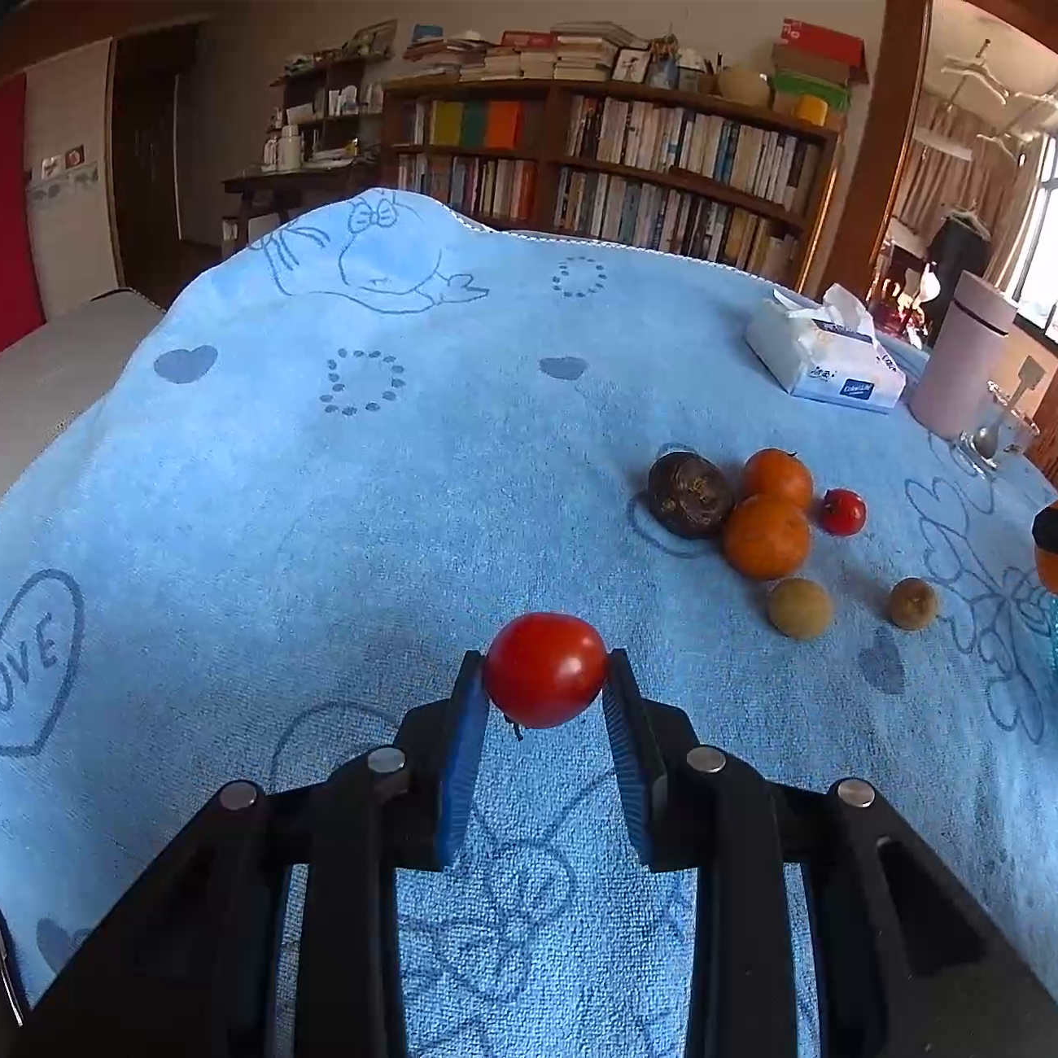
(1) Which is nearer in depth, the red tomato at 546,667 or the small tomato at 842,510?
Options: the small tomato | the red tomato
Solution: the red tomato
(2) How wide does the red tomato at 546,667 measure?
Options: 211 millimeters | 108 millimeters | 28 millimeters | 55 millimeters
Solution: 28 millimeters
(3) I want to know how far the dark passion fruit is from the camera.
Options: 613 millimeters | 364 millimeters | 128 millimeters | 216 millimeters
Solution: 216 millimeters
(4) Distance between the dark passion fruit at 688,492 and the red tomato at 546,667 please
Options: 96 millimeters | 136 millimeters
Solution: 136 millimeters
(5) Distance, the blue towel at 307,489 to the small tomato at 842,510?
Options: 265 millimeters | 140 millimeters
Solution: 265 millimeters
